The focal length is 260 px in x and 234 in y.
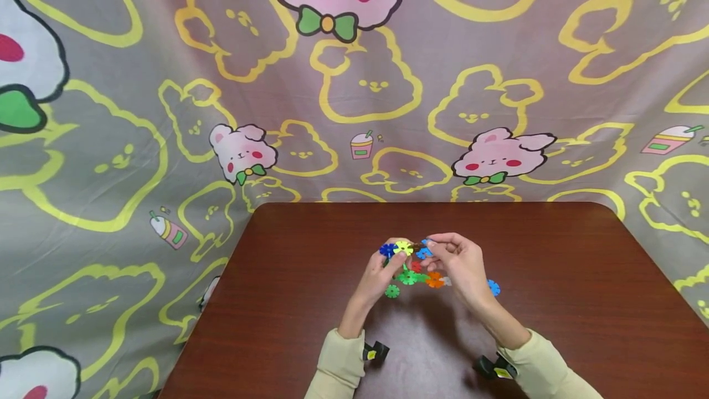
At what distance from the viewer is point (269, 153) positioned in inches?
26.48

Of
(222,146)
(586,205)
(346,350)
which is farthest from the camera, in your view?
(586,205)

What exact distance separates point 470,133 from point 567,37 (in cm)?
20.9

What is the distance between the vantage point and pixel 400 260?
40.5 cm

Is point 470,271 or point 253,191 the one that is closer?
point 470,271

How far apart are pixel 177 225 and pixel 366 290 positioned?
0.36m

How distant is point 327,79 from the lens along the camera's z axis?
49.0cm

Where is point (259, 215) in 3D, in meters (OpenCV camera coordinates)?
(-0.302, 0.054, 0.823)

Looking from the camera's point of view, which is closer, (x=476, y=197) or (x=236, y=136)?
(x=236, y=136)

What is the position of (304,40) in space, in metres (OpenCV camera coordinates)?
(-0.084, -0.296, 0.437)

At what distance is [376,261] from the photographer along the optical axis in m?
0.43

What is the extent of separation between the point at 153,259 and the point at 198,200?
0.17 meters

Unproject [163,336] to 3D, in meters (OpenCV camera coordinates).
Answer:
(-0.365, 0.289, 0.498)

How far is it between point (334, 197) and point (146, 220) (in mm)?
472

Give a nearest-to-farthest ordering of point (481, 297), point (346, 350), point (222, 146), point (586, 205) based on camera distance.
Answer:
1. point (481, 297)
2. point (346, 350)
3. point (222, 146)
4. point (586, 205)

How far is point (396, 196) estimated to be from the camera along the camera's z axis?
30.45 inches

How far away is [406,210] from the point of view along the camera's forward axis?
2.557 ft

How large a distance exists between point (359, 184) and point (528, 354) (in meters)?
0.52

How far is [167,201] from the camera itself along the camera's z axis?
0.46m

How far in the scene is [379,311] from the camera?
56.9 cm

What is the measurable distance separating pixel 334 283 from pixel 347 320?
215 mm

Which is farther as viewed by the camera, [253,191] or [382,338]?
[253,191]

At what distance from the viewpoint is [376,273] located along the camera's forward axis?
0.41 m
